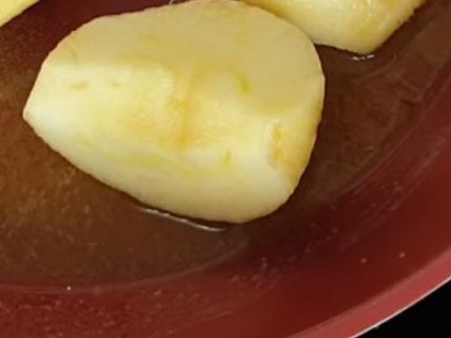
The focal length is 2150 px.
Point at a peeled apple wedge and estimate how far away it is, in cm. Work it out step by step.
Pixel: (186, 106)
Edges: (32, 93), (319, 119)
Apparent size = sqrt((319 - 32)**2 + (119 - 93)**2) = 288 px
Real size ~ 6.7 cm
Depth = focal length * real size / apparent size = 2150 * 6.7 / 288 = 50.0 cm
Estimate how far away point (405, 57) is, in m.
0.528
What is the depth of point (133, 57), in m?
0.504
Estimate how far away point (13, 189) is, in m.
0.518
